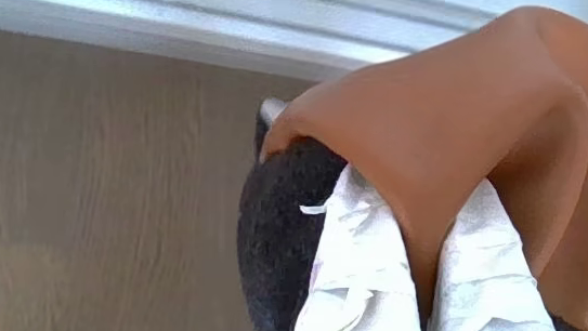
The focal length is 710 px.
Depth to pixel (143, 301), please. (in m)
About 0.748 metres

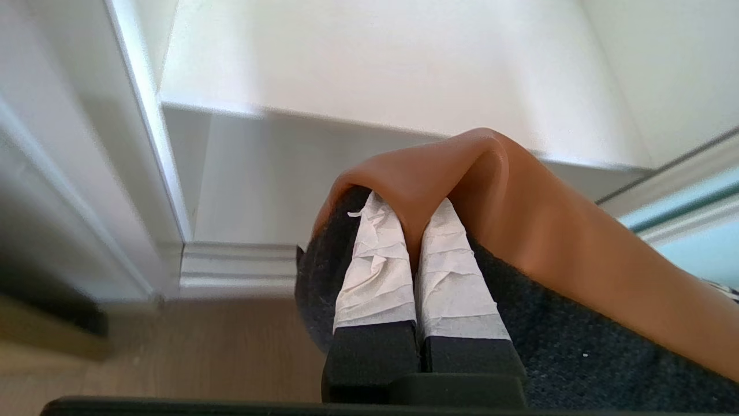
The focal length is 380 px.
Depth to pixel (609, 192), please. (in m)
About 0.656 metres

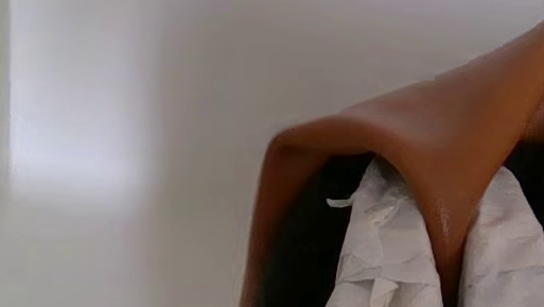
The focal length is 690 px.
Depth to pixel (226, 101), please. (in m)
About 0.599 metres

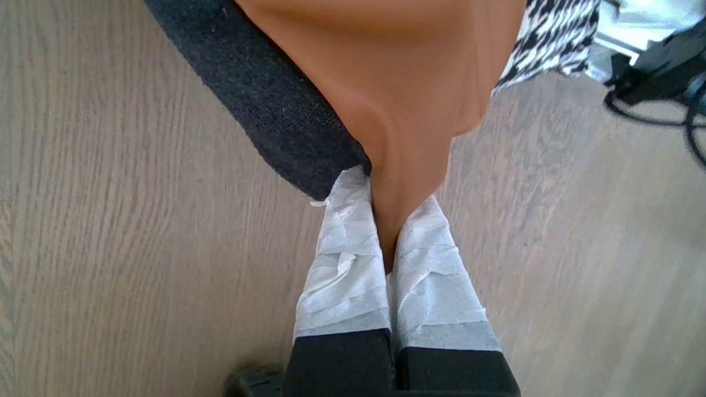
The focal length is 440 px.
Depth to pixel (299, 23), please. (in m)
About 0.113 metres

